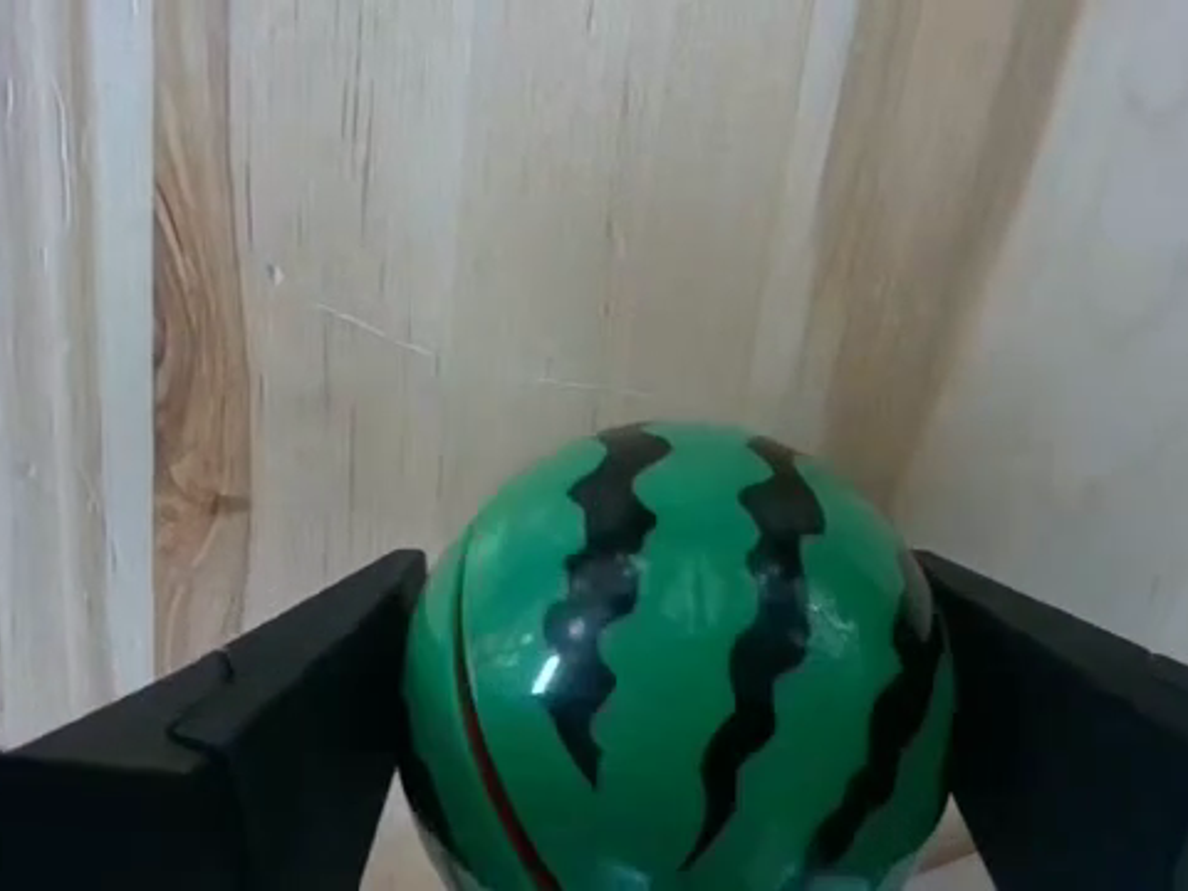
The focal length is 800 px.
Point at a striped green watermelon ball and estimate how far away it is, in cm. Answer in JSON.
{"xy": [681, 671], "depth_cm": 7.0}
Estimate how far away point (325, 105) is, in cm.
11.1
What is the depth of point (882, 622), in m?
0.075
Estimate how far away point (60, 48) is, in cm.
11.0
